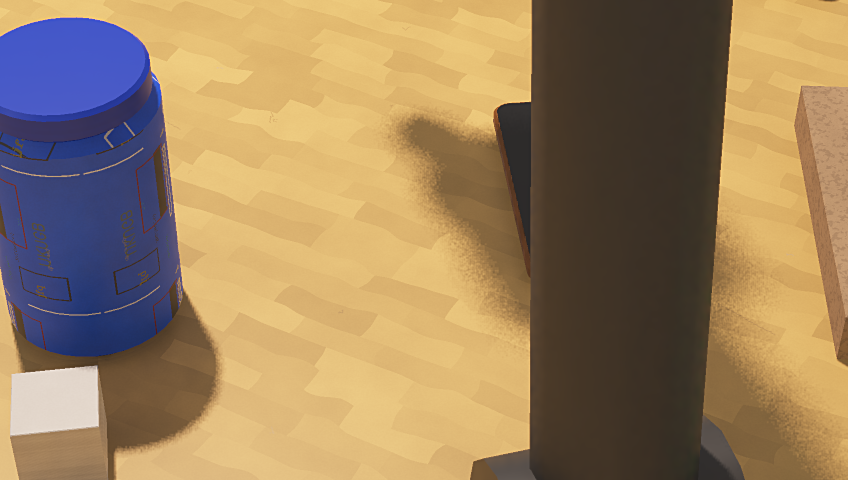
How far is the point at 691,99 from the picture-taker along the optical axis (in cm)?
50.7

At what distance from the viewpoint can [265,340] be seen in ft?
2.868

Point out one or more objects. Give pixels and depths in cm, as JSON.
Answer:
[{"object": "block", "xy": [59, 425], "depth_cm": 77.8}]

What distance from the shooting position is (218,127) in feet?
3.295

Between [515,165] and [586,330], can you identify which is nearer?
[586,330]

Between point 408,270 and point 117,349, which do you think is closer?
point 117,349

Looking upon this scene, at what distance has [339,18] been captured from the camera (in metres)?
1.088

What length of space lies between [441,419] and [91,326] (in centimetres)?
17.3

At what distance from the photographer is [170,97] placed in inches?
40.37

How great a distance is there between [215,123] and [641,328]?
50.5cm

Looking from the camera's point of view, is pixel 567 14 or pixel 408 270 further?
pixel 408 270

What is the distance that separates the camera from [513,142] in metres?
0.982

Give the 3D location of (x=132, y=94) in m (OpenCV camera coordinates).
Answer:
(-0.129, -0.064, 0.783)

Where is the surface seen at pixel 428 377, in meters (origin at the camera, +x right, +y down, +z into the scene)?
(0.002, 0.066, 0.856)

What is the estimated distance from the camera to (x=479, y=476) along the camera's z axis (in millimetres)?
633

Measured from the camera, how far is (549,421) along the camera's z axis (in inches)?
22.88

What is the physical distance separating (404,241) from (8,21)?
1.041ft

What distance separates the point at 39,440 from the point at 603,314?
1.081ft
